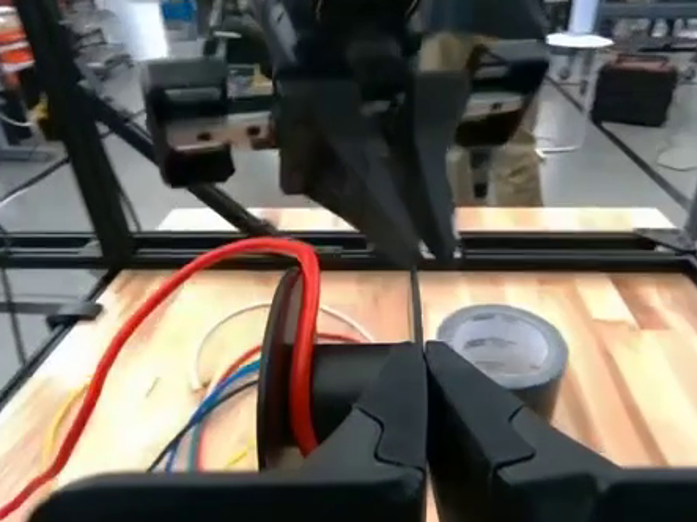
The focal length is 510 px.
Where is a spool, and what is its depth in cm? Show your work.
Position in the image: (504, 338)
Edge pixels: (464, 308), (561, 382)
Size in the image = sqrt((561 - 464)^2 + (382 - 308)^2) = 122 px
Physical size: about 10.4 cm
Depth = focal length * physical size / size in the image = 510 * 10.4 / 122 = 43.5 cm
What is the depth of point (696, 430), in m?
0.43
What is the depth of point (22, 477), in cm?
40.5
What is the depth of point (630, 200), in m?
2.64
